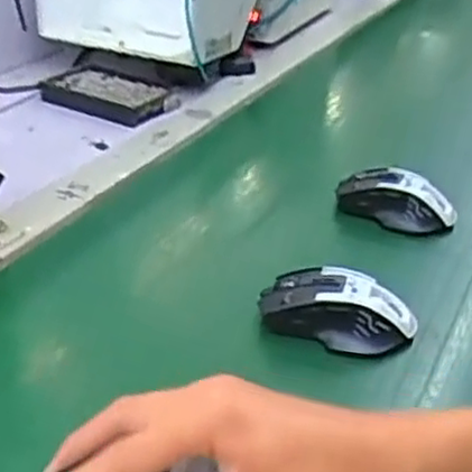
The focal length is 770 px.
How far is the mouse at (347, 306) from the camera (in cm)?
58.1
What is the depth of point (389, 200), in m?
0.725
